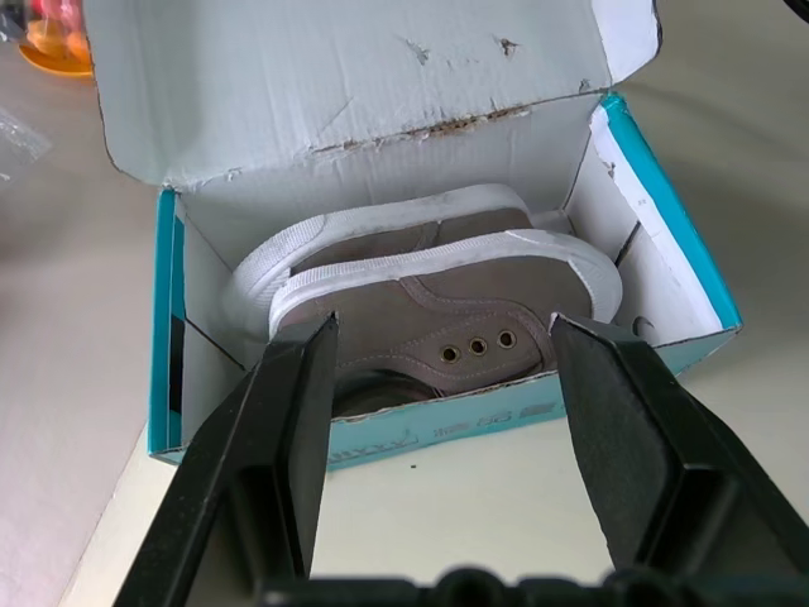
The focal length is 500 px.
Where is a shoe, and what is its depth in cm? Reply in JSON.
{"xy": [367, 233], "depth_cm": 22.3}
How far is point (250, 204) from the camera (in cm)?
24.0
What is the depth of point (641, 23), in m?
0.208
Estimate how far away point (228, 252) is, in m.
0.257
